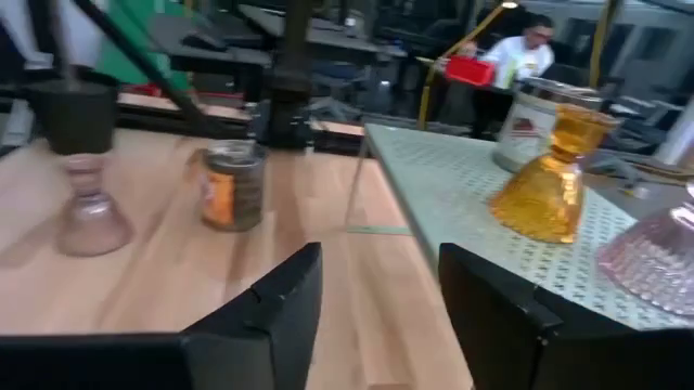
Q: Measure how far the ribbed amber bell-shaped holder at (536, 206) is from the gripper's fingertips. I need it in cm.
A: About 19.7cm straight-line.
